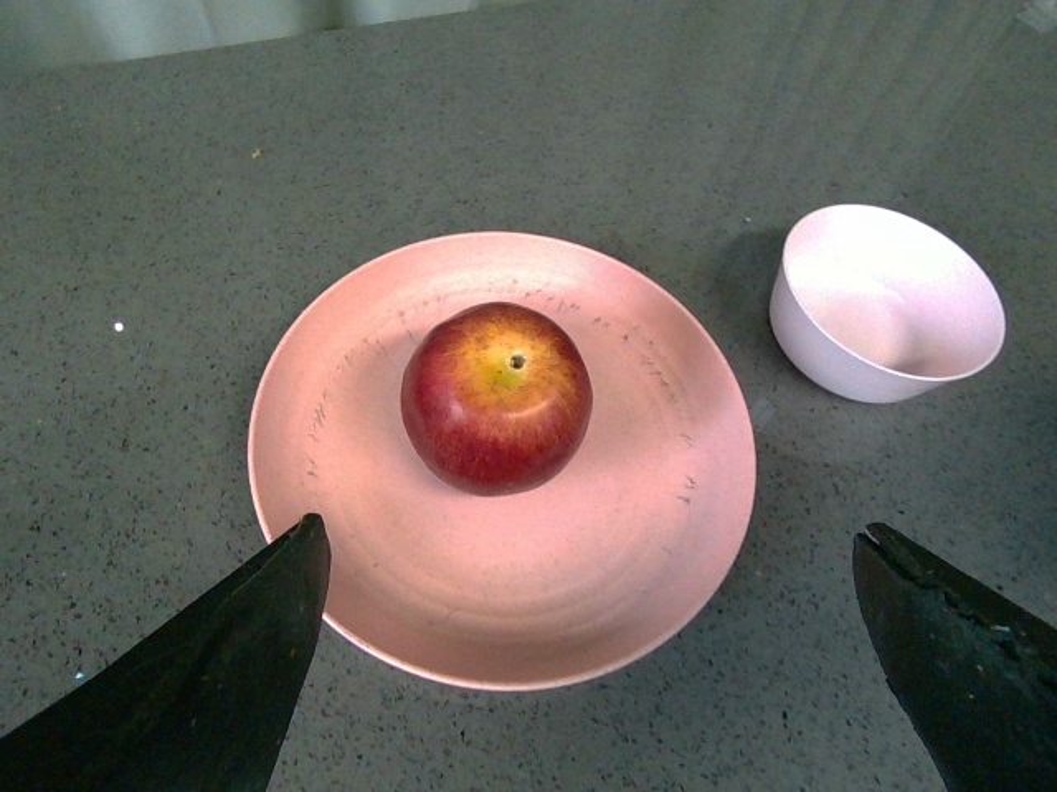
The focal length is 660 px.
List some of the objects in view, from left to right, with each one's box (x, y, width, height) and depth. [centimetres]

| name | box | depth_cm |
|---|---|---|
| pink plate | [249, 233, 506, 457] | 28.0 |
| red apple | [400, 302, 193, 193] | 24.2 |
| white cup | [770, 205, 236, 198] | 38.6 |

